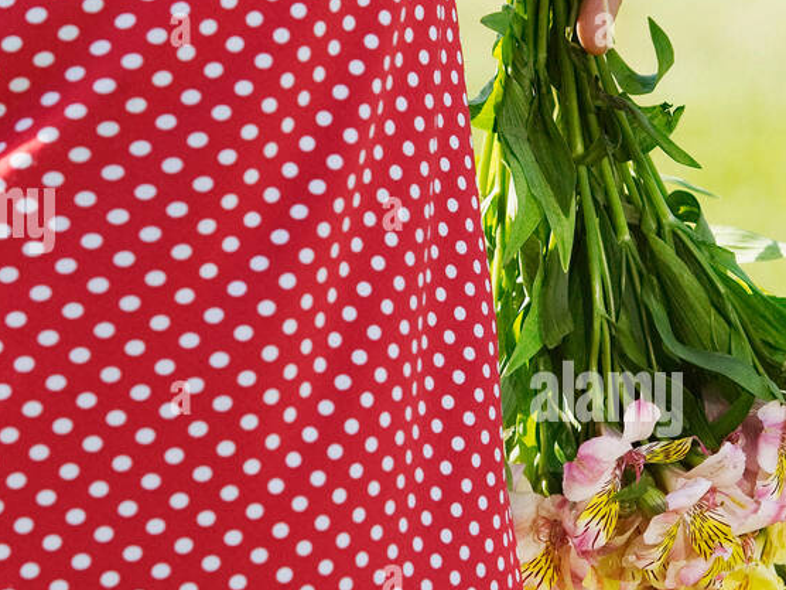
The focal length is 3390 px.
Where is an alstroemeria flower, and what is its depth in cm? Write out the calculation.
Pixel: (612, 470)
Edge pixels: (576, 536), (658, 409)
Apparent span = sqrt((658 - 576)^2 + (536 - 409)^2) = 151 px
True span: about 6.0 cm
Distance from the camera = focal length * true span / apparent span = 3390 * 6.0 / 151 = 134.7 cm
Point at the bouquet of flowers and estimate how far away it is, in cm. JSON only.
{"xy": [646, 310], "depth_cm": 137.8}
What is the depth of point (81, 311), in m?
1.115
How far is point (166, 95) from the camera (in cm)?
111.9
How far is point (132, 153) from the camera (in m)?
1.115
